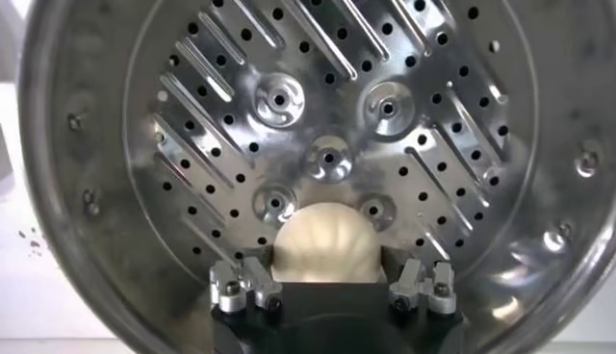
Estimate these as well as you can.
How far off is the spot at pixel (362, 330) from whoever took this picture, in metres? about 0.133 metres
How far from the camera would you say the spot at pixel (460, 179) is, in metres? about 0.222 metres
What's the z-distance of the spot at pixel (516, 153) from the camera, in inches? about 8.5 inches
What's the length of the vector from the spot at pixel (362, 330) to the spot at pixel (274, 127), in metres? about 0.135 metres
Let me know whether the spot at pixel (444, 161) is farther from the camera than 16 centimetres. yes
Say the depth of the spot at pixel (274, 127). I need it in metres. about 0.213 metres
